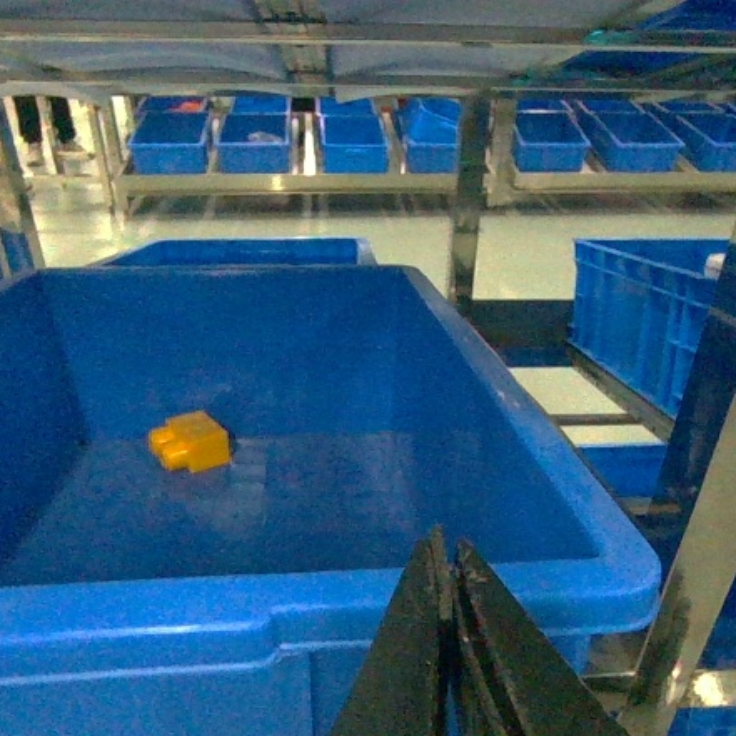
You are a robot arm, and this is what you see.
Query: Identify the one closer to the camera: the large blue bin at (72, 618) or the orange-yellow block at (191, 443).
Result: large blue bin
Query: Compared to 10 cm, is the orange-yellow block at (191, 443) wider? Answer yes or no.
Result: No
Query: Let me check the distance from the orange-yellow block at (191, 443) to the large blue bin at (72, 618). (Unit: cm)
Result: 42.6
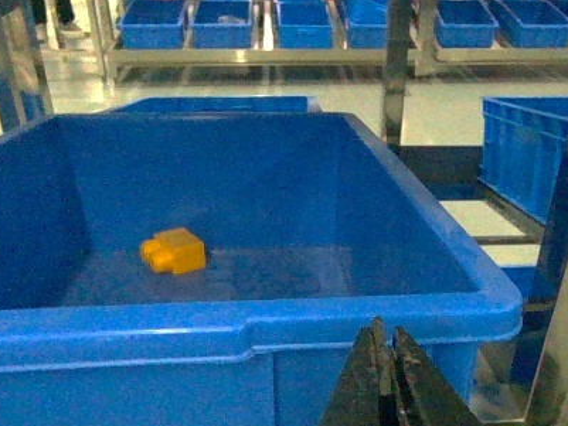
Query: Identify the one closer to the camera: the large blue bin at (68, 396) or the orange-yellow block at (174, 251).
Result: large blue bin
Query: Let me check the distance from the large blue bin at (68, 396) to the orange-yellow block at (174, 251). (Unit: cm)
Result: 41.3
